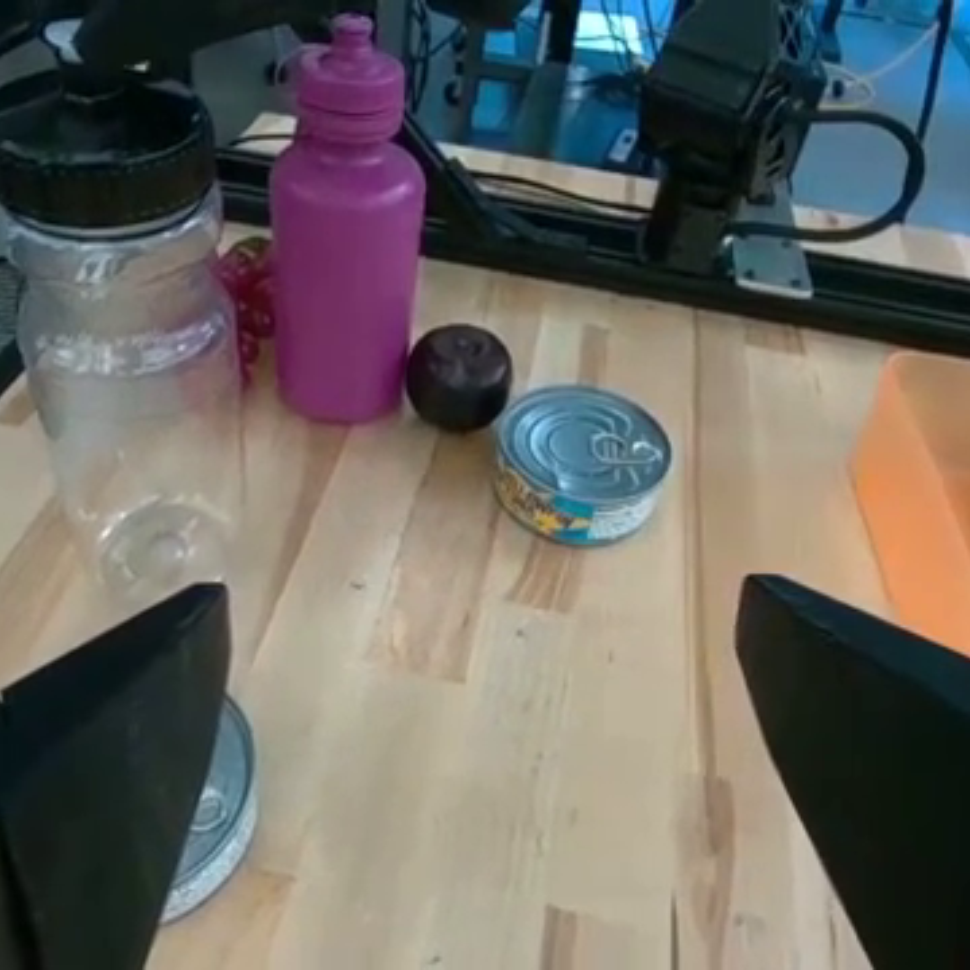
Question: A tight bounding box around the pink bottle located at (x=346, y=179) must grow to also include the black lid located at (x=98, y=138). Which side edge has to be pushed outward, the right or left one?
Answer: Left

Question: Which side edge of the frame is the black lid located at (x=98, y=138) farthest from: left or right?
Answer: Right

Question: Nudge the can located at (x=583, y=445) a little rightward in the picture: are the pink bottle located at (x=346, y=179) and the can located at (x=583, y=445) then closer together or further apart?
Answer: Further apart

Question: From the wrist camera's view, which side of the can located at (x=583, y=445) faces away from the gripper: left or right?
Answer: Right

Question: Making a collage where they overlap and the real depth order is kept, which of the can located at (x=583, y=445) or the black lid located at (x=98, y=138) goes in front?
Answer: The black lid

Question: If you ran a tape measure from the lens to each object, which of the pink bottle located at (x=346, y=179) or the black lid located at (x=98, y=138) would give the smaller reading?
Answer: The black lid

